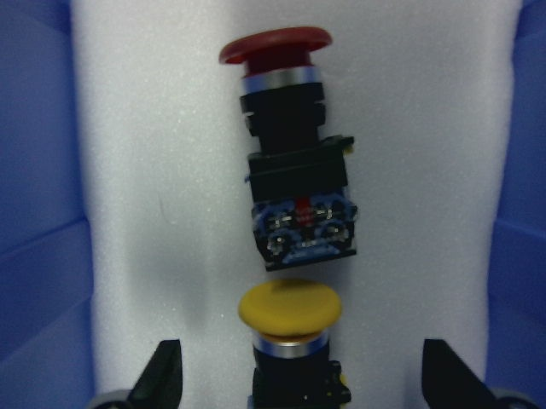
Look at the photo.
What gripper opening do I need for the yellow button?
Approximately 1.5 in
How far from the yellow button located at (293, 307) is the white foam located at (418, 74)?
Approximately 4.1 in
